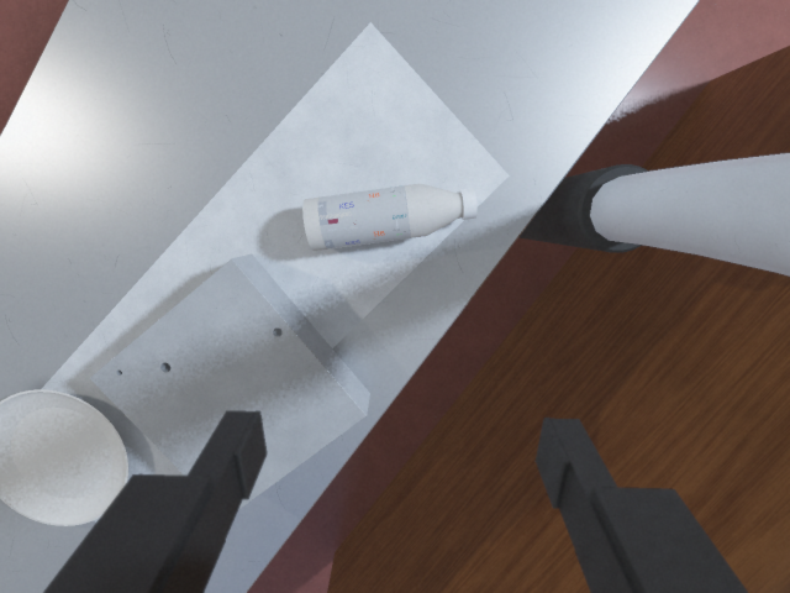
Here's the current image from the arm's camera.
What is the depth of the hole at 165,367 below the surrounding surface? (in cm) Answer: 1.3 cm
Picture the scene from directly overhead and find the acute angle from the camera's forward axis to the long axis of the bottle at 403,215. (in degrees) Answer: 81 deg
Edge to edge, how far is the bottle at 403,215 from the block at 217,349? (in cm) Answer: 6.2 cm
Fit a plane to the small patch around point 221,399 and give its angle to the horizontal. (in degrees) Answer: 0 deg
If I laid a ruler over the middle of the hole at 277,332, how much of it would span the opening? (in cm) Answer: 0.9 cm
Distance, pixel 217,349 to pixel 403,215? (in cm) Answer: 22.9 cm
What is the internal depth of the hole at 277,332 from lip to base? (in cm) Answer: 0.6 cm
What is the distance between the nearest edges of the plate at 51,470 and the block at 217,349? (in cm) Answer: 5.4 cm
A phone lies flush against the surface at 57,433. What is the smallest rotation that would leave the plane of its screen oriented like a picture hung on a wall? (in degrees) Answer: 90 deg
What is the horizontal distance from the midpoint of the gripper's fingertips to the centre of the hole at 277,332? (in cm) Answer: 13.0 cm
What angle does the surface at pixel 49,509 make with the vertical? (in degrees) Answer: 66 deg
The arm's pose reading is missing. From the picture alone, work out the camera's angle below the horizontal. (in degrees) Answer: 79 deg
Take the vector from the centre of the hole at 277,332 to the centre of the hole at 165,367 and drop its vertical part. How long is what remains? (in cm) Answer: 12.2 cm
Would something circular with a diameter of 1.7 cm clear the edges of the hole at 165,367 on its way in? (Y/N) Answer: N
